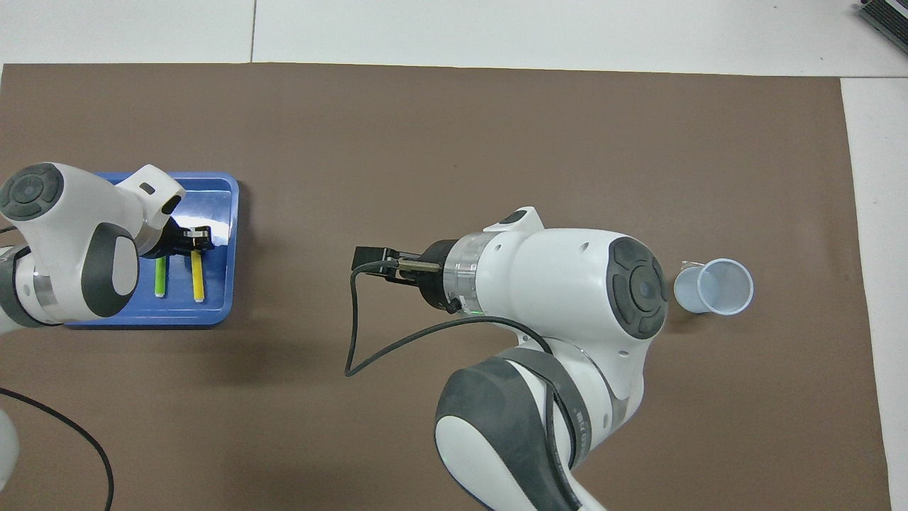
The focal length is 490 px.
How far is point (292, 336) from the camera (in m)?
0.86
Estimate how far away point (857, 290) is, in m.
0.88
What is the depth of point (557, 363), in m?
0.36
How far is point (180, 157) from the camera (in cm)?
89.7
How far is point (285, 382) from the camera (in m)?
0.85
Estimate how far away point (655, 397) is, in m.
0.85
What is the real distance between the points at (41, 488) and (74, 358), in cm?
21.5
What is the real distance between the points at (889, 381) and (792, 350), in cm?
17.7
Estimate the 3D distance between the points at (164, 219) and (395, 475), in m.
0.54
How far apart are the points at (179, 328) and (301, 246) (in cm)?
25.0
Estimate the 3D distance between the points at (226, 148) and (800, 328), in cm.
108.9
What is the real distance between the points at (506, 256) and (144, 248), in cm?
55.4
